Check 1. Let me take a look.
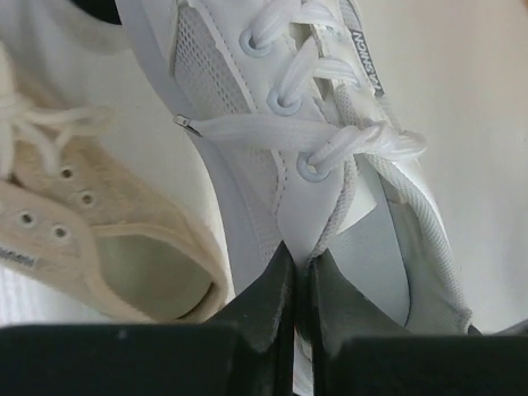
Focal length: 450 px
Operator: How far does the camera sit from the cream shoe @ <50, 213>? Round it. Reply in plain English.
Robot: The camera is separated from the cream shoe @ <50, 213> by 9 in.
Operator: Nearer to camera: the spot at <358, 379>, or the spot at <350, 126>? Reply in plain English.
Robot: From the camera's viewpoint, the closer of the spot at <358, 379> and the spot at <350, 126> is the spot at <358, 379>.
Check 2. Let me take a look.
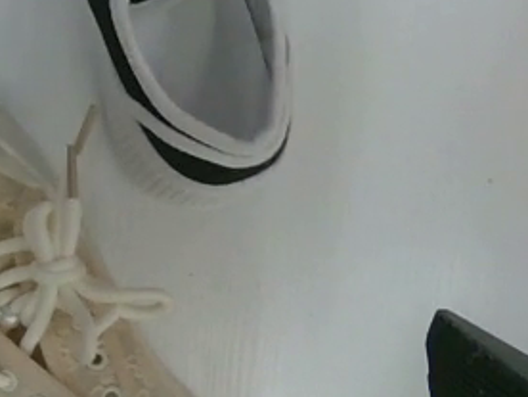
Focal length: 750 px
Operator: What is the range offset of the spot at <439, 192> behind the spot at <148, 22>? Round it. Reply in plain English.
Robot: Relative to the camera, the spot at <439, 192> is deeper than the spot at <148, 22> by 2 in.
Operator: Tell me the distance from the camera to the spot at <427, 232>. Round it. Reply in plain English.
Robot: The depth of the spot at <427, 232> is 16 in.
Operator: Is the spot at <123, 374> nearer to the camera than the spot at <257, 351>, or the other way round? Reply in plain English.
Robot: When the spot at <257, 351> and the spot at <123, 374> are compared by distance to the camera, the closer is the spot at <123, 374>.
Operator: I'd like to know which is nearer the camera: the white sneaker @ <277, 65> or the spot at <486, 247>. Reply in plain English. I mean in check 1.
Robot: Measured from the camera, the closer of the white sneaker @ <277, 65> and the spot at <486, 247> is the white sneaker @ <277, 65>.
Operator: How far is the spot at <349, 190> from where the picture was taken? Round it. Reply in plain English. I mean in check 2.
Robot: The range from the camera to the spot at <349, 190> is 15 in.
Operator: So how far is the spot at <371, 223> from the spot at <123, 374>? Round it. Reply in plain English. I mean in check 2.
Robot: The estimated distance from the spot at <123, 374> to the spot at <371, 223> is 6 in.
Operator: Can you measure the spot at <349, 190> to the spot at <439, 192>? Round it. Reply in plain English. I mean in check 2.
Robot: The actual distance between the spot at <349, 190> and the spot at <439, 192> is close to 2 in.
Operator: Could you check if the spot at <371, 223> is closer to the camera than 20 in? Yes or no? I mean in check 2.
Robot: yes
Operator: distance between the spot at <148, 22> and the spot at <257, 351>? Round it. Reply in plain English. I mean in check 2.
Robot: The real-world distance between the spot at <148, 22> and the spot at <257, 351> is approximately 7 in.
